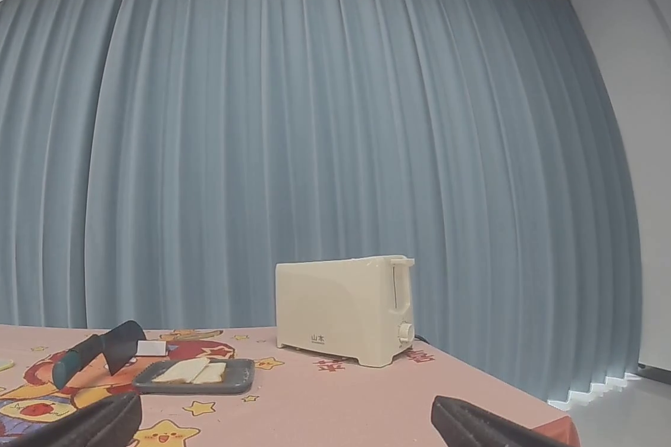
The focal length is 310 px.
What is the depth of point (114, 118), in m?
1.263
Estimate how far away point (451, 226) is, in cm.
127.0
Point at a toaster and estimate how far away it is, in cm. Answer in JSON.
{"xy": [350, 309], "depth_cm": 44.1}
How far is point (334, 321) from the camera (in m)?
0.461
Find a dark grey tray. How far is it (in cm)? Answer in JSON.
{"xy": [239, 370], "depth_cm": 41.5}
